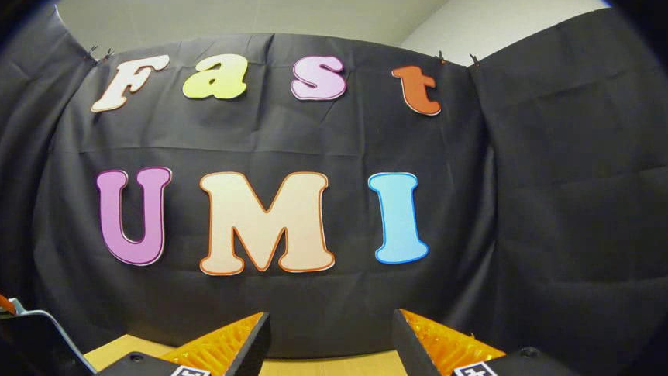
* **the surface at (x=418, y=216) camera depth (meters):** 0.735
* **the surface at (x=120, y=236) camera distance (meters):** 0.485
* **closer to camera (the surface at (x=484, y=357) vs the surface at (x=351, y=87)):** surface at (x=484, y=357)
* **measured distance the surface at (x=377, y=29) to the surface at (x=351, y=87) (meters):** 1.864
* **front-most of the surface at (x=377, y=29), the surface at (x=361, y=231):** surface at (x=361, y=231)
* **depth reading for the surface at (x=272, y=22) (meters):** 1.787
